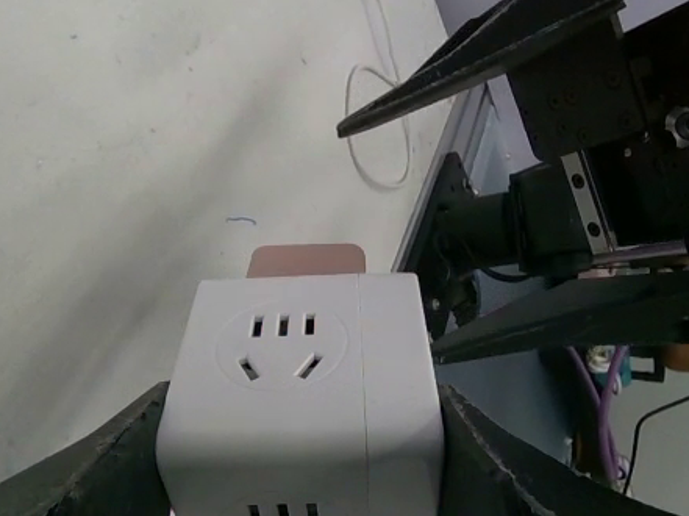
(1) Please verify whether the lens is less than 16 cm from the spot at (189,240). Reply YES or NO.
Solution: NO
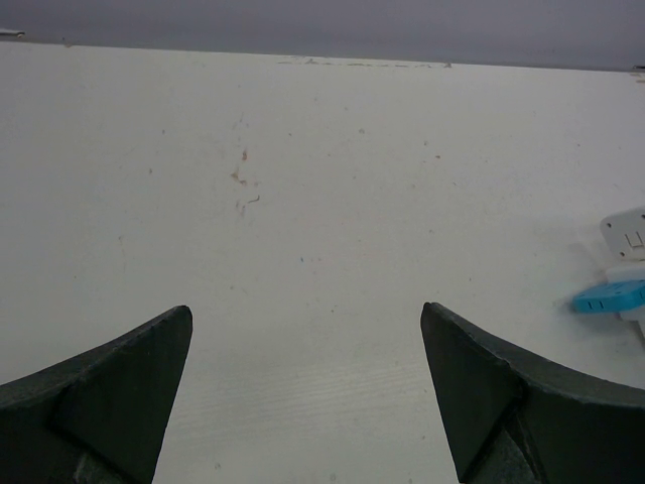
(2) Please verify whether the lens is less than 20 cm from the spot at (142,329). Reply YES or NO.
Solution: YES
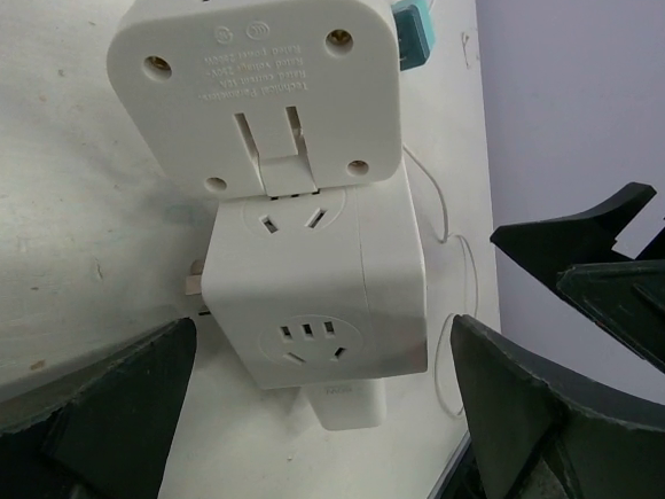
(3) Please verify whether the lens is less than 5 cm from the spot at (130,52). Reply YES or NO.
Solution: NO
